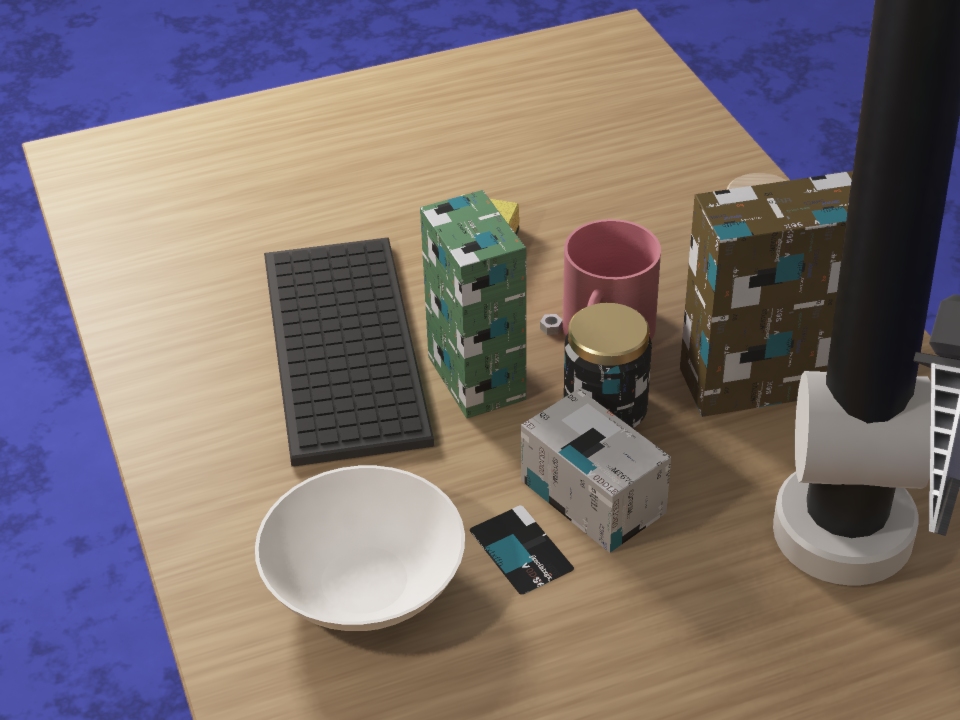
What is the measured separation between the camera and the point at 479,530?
1385 mm

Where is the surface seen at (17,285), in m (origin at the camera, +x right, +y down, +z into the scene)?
(-0.779, -0.125, 2.706)

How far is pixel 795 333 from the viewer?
143.6 centimetres

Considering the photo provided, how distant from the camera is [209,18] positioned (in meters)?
3.342

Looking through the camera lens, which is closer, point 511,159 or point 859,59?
point 511,159

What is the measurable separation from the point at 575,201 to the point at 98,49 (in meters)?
1.821

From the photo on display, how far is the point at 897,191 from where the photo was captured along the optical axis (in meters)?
1.142

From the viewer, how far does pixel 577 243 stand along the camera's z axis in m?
1.547

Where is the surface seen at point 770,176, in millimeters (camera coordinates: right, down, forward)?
(277, -175, 1530)

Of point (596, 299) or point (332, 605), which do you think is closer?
point (332, 605)

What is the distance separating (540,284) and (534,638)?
44.8 cm

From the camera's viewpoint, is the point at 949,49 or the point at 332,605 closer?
the point at 949,49

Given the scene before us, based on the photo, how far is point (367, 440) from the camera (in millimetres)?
1450

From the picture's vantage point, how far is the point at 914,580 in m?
1.335

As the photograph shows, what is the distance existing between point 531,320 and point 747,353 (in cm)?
24.3

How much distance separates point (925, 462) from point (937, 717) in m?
0.196

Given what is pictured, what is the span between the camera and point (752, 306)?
1.402 m

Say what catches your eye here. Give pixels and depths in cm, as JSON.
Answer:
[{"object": "card", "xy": [521, 549], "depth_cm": 136.8}, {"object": "box", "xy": [475, 302], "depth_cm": 139.8}]
